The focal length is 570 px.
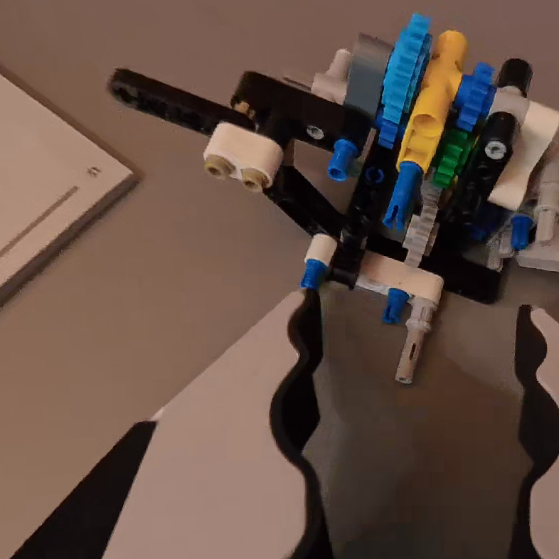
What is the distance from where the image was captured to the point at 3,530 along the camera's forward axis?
14.2 cm

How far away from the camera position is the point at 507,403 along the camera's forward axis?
149 millimetres

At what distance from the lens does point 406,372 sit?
149 millimetres

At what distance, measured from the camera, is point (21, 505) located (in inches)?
5.67

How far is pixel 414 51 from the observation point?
0.122 metres

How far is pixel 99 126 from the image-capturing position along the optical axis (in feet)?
0.614
